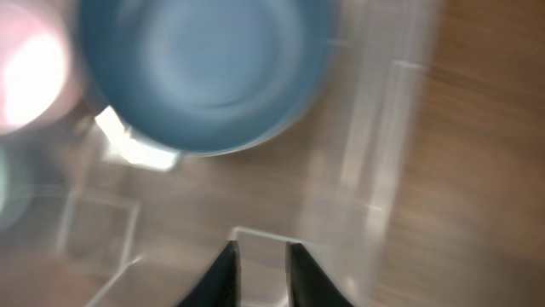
required vertical end effector shift to the light blue bowl seen at (207, 66), wrist frame - up: 3.7 cm
lateral correction for the light blue bowl seen at (207, 66) - left
depth reading for the light blue bowl seen at (207, 66) - 25.5 cm
